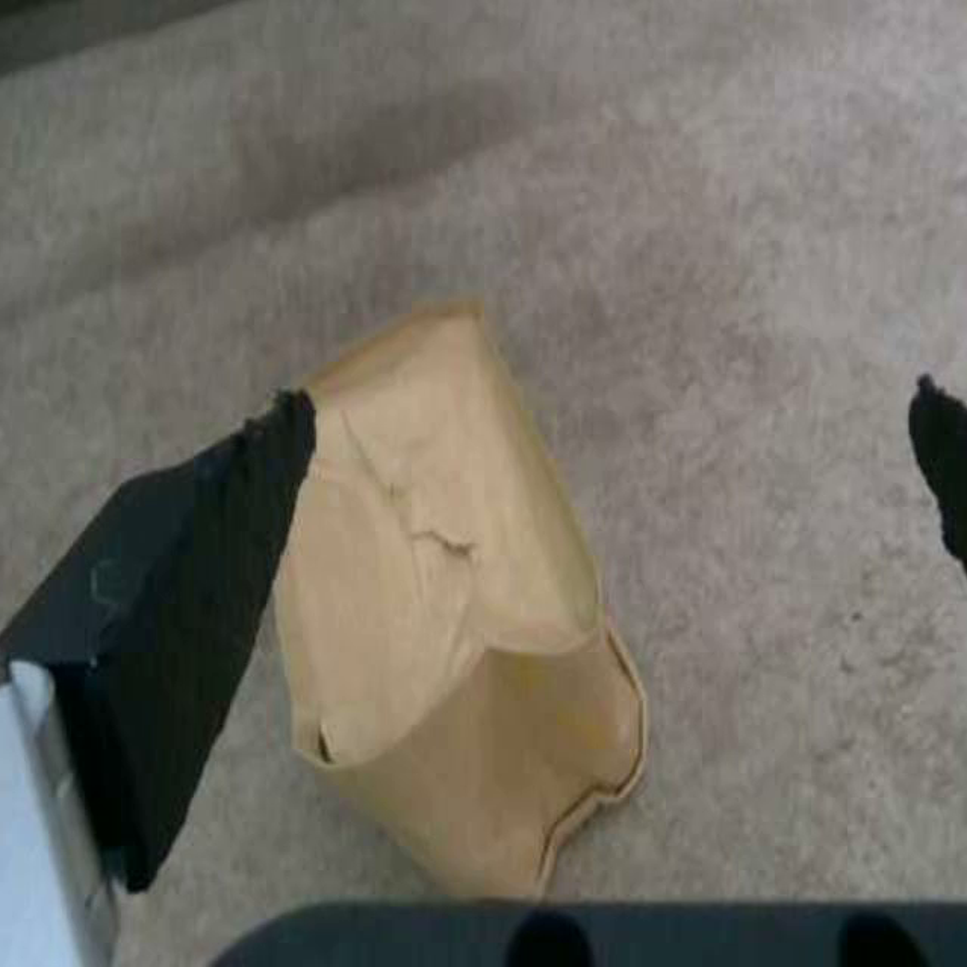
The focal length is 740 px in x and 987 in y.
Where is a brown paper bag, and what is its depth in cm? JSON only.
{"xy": [468, 692], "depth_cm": 20.2}
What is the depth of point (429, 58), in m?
0.585
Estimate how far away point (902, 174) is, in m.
0.425
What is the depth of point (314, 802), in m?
0.261
